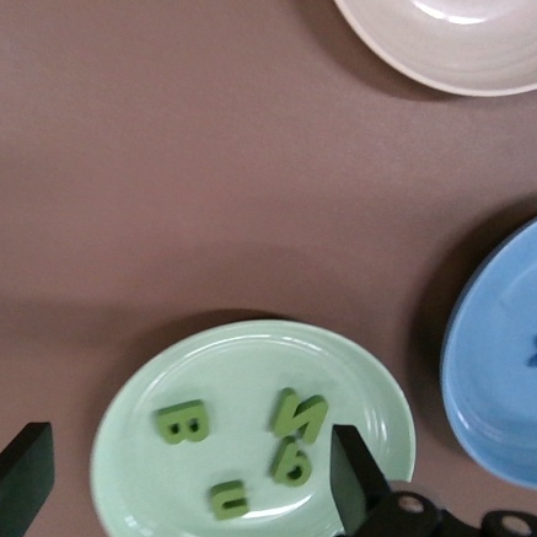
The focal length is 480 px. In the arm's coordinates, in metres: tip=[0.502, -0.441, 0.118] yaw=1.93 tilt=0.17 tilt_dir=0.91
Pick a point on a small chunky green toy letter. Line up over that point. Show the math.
Small chunky green toy letter: at (183, 422)
Where the gripper would land: (185, 339)
Error right in the image ≈ -0.003 m
Error up in the image ≈ -0.059 m
Image right, in the arm's axes = (cos(yaw), sin(yaw)) = (cos(1.93), sin(1.93)) = (-0.352, 0.936)
Image up, in the arm's axes = (-sin(yaw), cos(yaw)) = (-0.936, -0.352)
Move = error right · image right + error up · image up = -0.003 · (-0.352, 0.936) + (-0.059) · (-0.936, -0.352) = (0.056, 0.018) m
New position = tip + move = (0.502, -0.441) + (0.056, 0.018) = (0.558, -0.423) m
Distance to move = √(0.056² + 0.018²) = 0.059 m
Already lined up (within 0.02 m)? 0.059 ≥ 0.02, so no
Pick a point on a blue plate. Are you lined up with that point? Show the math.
Blue plate: at (527, 350)
Where the gripper would land: (185, 339)
Error right in the image ≈ 0.226 m
Error up in the image ≈ -0.030 m
Image right, in the arm's axes = (cos(yaw), sin(yaw)) = (cos(1.93), sin(1.93)) = (-0.352, 0.936)
Image up, in the arm's axes = (-sin(yaw), cos(yaw)) = (-0.936, -0.352)
Move = error right · image right + error up · image up = 0.226 · (-0.352, 0.936) + (-0.030) · (-0.936, -0.352) = (-0.051, 0.222) m
New position = tip + move = (0.502, -0.441) + (-0.051, 0.222) = (0.451, -0.219) m
Distance to move = √((-0.051)² + 0.222²) = 0.228 m
Lined up (within 0.02 m)? 0.228 ≥ 0.02, so no
